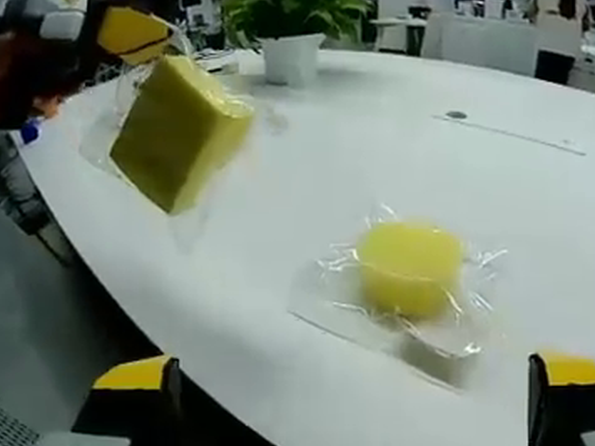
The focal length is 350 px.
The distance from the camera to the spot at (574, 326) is 20 centimeters.
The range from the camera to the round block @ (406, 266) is 24 centimeters.
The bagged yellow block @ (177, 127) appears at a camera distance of 20 centimeters.
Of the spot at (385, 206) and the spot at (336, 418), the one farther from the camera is the spot at (385, 206).
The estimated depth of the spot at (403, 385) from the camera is 20 centimeters.
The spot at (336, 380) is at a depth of 21 centimeters.
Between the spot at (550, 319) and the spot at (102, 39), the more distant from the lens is the spot at (550, 319).
